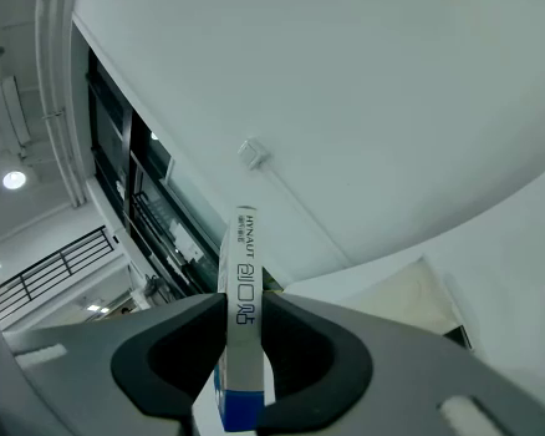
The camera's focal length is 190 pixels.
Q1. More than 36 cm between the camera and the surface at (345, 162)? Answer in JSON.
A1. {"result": true}

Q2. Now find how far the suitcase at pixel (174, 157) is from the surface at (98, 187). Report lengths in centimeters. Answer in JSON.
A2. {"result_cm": null}

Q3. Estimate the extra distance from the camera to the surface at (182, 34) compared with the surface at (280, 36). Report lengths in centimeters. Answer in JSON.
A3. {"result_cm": 10.2}

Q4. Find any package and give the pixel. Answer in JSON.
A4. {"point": [242, 298]}

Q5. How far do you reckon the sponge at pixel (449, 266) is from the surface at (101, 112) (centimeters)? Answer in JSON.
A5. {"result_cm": null}

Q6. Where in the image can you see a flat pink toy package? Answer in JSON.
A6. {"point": null}

